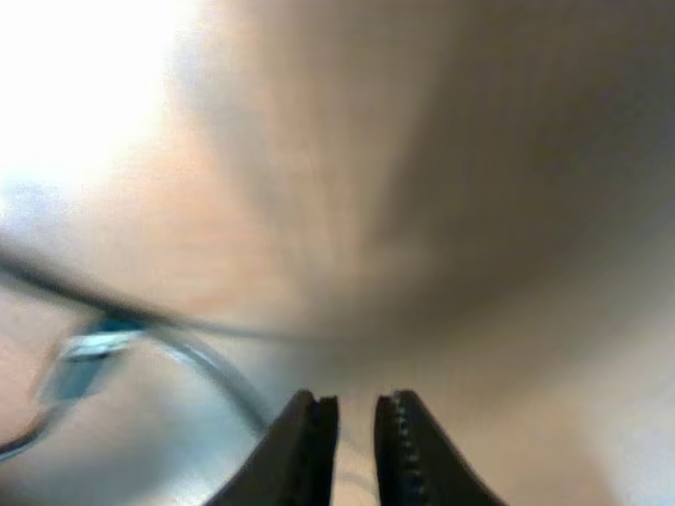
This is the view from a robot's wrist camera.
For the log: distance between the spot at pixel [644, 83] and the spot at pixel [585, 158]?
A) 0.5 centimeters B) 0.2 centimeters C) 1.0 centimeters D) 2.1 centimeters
D
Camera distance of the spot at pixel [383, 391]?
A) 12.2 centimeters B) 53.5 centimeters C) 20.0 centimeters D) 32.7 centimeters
C
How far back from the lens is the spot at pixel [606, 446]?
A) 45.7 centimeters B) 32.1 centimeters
B
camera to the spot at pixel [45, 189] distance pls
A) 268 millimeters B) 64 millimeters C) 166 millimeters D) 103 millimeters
D
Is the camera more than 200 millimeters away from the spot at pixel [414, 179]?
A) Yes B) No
B
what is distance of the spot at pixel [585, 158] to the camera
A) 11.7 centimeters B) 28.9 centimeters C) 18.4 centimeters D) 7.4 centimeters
A
